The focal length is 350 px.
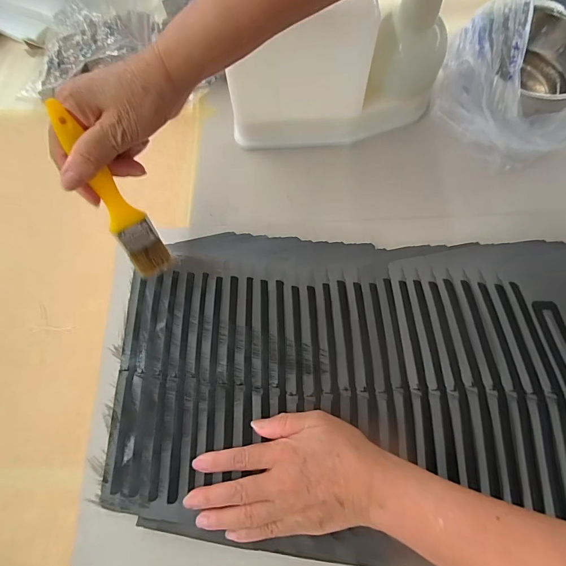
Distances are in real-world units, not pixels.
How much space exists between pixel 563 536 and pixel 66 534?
0.386m

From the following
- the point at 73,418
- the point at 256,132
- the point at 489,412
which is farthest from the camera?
the point at 256,132

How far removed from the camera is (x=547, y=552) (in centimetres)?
20.5

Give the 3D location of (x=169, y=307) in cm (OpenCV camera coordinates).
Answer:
(-12.3, 2.6, 38.4)

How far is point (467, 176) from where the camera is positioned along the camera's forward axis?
1.430ft

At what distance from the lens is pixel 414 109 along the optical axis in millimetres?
441

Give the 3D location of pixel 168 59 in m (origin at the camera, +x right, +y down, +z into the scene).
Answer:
(-0.085, -0.167, 0.265)

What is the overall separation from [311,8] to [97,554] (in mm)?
495

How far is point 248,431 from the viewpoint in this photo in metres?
0.336

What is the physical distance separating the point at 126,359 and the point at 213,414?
111 millimetres

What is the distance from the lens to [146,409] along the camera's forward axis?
13.75 inches

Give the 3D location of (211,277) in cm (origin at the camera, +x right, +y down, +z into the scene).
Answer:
(-8.0, -0.6, 39.7)

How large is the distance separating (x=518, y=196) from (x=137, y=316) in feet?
1.512

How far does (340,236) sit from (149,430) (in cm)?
28.1

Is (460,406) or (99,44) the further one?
(99,44)

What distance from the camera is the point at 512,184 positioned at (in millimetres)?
425

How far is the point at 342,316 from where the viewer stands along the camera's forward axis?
0.378 metres

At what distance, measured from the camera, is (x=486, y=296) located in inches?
14.95

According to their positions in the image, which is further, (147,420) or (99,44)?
(99,44)

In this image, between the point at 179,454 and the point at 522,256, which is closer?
the point at 179,454

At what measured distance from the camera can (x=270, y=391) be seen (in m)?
0.346

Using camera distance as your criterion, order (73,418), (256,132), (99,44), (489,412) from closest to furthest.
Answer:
(489,412)
(73,418)
(256,132)
(99,44)

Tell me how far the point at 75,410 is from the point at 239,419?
6.52 inches
